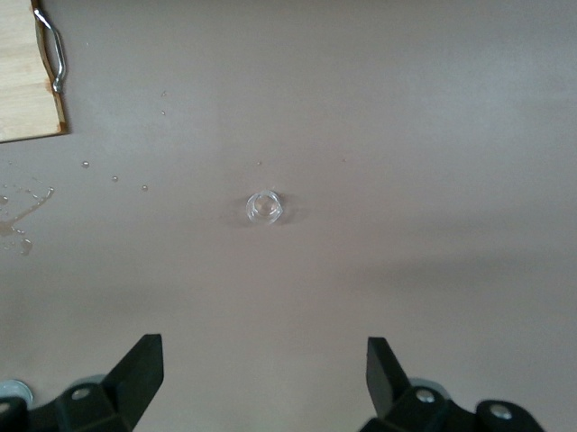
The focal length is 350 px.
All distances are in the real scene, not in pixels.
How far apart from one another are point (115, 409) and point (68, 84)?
1.875 ft

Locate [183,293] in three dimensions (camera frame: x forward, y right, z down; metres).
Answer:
(0.592, -0.183, 0.130)

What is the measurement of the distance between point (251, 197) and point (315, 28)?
27.2 cm

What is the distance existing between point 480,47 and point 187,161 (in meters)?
0.478

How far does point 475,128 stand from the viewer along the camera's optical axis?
534 mm

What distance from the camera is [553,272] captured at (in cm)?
57.3

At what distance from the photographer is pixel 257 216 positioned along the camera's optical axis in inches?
22.24

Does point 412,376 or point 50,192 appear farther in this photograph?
point 412,376

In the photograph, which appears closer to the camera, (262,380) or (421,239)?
(421,239)

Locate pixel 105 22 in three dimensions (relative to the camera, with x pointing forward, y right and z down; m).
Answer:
(0.516, -0.278, -0.291)

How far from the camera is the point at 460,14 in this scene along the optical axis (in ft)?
1.663

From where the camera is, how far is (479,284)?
57.9 cm

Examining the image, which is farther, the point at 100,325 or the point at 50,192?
the point at 100,325

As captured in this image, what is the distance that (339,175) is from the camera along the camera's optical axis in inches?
21.70

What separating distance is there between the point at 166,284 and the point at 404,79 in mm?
505

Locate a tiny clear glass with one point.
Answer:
[265, 207]

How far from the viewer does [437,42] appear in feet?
1.686

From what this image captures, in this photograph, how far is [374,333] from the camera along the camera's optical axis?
1.963 feet
